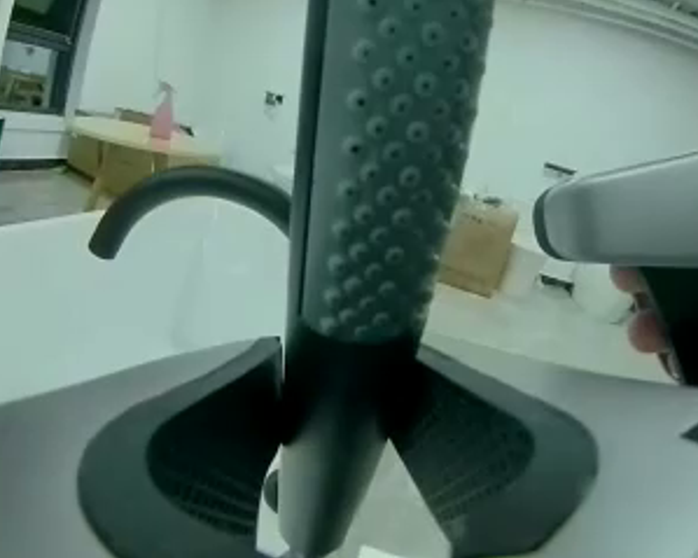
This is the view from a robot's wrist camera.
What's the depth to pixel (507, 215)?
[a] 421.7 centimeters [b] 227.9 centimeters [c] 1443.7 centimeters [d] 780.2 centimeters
[b] 227.9 centimeters
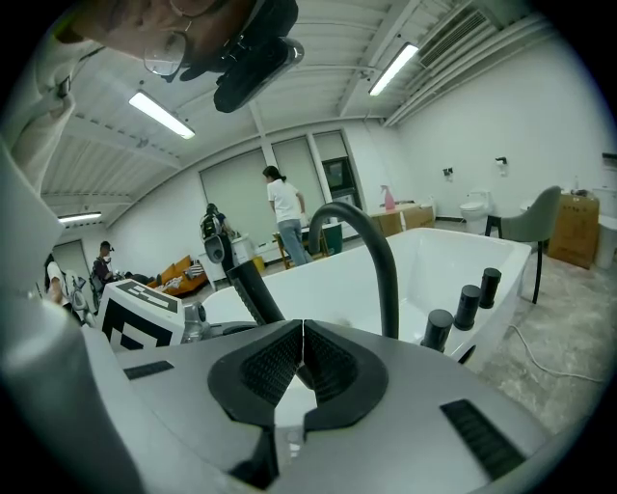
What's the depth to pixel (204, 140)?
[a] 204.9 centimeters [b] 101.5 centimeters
[a] 204.9 centimeters
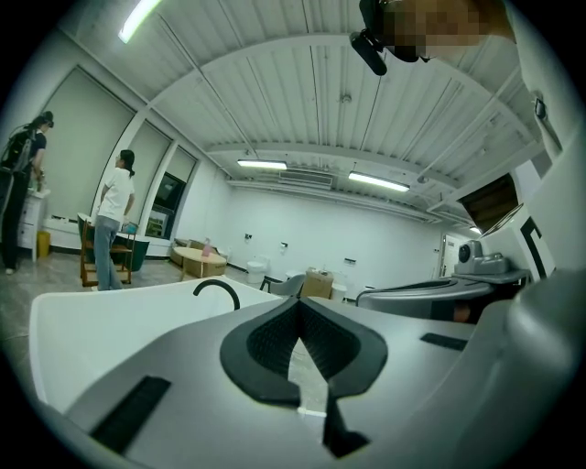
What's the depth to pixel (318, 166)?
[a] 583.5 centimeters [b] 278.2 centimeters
[b] 278.2 centimeters
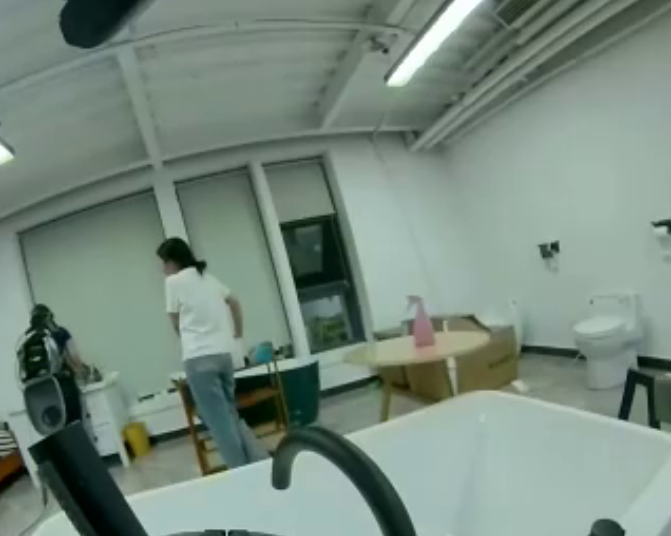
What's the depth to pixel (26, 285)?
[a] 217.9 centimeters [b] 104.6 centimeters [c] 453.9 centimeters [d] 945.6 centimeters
[a] 217.9 centimeters
